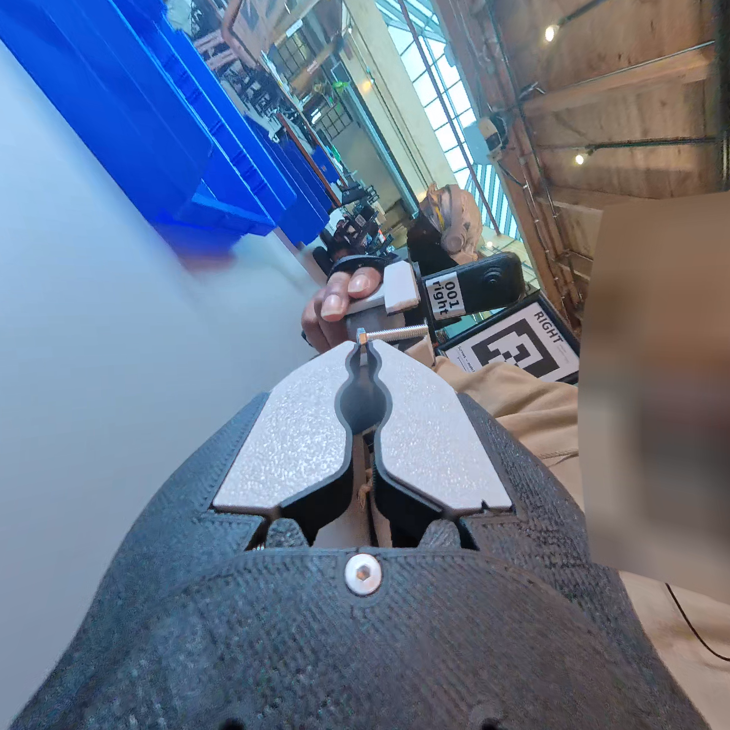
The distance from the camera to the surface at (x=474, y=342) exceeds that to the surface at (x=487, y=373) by three hundred ninety-two millimetres.
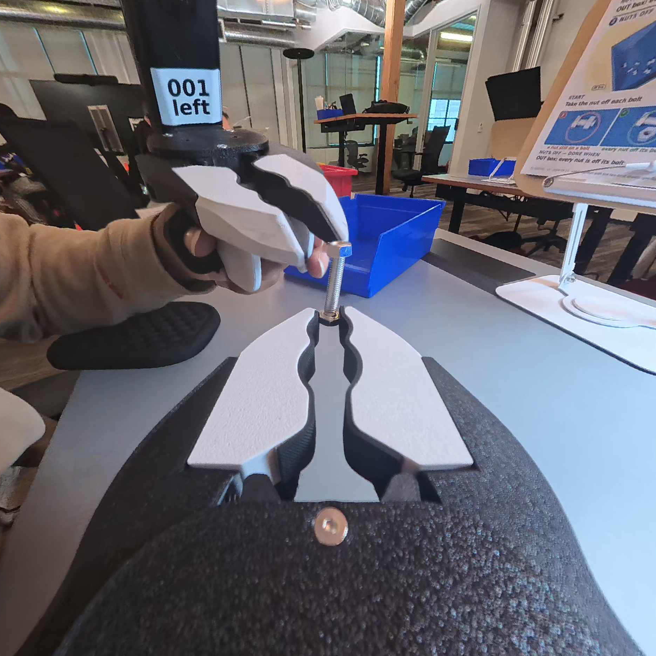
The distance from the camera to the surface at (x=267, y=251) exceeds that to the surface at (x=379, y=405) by forty-one millimetres.
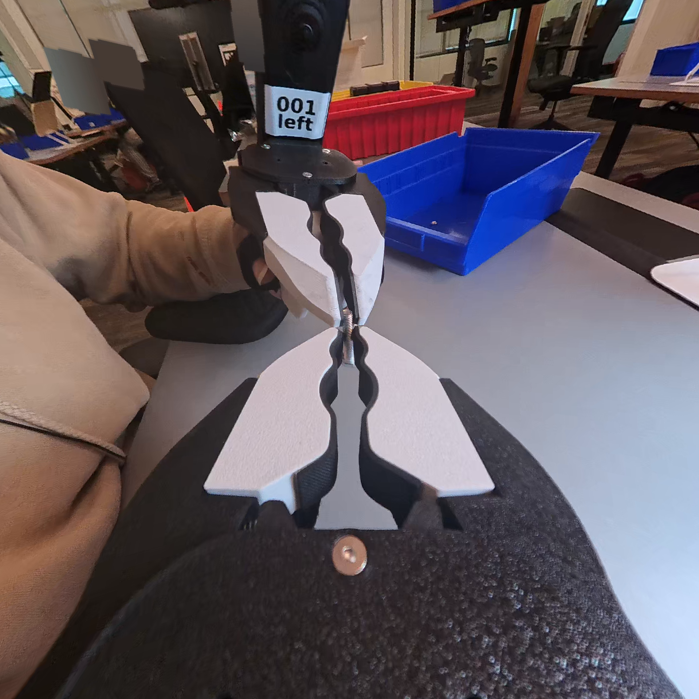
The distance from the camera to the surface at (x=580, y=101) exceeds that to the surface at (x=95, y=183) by one thousand one hundred two millimetres.
